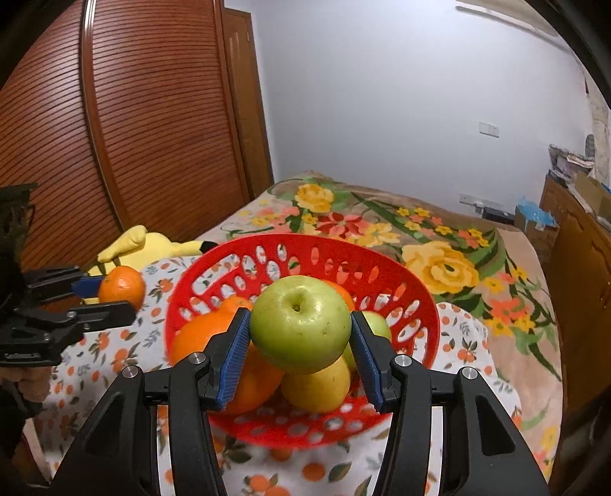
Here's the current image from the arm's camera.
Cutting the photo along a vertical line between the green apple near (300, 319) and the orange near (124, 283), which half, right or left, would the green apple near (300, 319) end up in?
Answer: right
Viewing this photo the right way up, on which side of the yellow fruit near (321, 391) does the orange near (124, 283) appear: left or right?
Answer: left
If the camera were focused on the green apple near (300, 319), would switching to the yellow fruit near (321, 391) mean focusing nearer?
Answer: no
